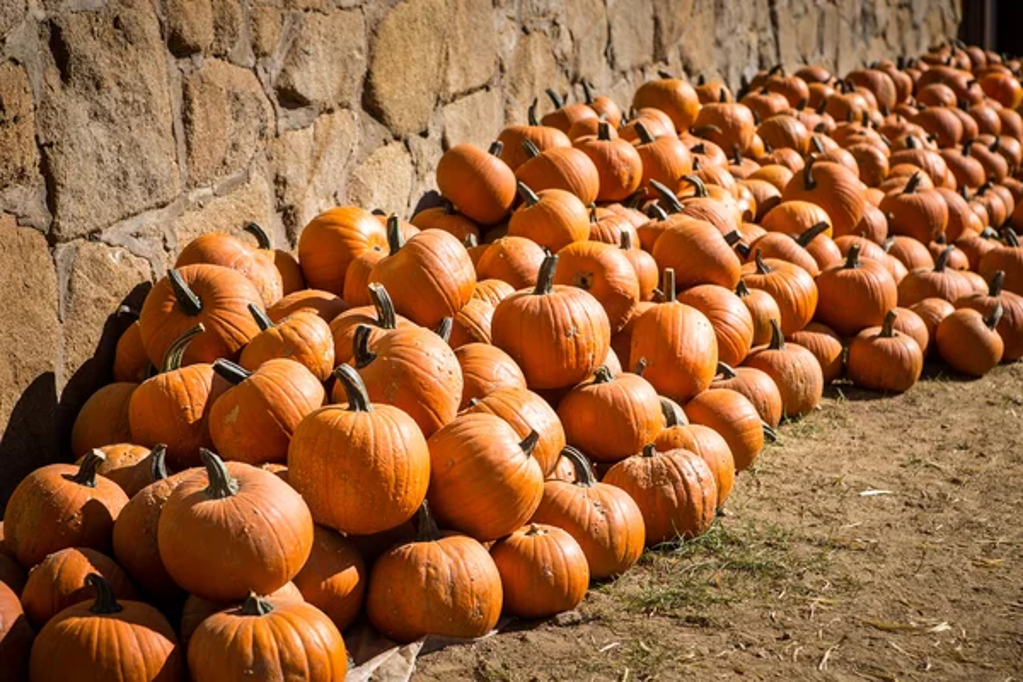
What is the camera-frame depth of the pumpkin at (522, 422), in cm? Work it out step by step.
Opposite edges: (469, 401), (556, 468)
True size across the line of sight ≈ 35.7 cm
Apparent size = sqrt((556 - 469)^2 + (468 - 401)^2) = 110 px
Focal length ≈ 1150 px
Distance from the camera = focal length * true size / apparent size = 1150 * 35.7 / 110 = 373.2 cm
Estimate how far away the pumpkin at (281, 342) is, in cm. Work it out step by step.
Opposite edges: (241, 350), (335, 365)
True size across the line of sight ≈ 31.0 cm
Apparent size = sqrt((335 - 241)^2 + (365 - 350)^2) = 95 px
Distance from the camera = focal length * true size / apparent size = 1150 * 31.0 / 95 = 375.3 cm
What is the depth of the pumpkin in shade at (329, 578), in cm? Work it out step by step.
Opposite edges: (315, 526), (342, 631)
True size across the line of sight ≈ 30.2 cm
Apparent size = sqrt((342 - 315)^2 + (631 - 526)^2) = 108 px
Distance from the camera = focal length * true size / apparent size = 1150 * 30.2 / 108 = 321.6 cm
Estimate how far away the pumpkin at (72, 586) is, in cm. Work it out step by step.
Opposite edges: (21, 604), (125, 572)
True size across the line of sight ≈ 28.2 cm
Apparent size = sqrt((125 - 21)^2 + (604 - 572)^2) = 109 px
Distance from the camera = focal length * true size / apparent size = 1150 * 28.2 / 109 = 297.5 cm
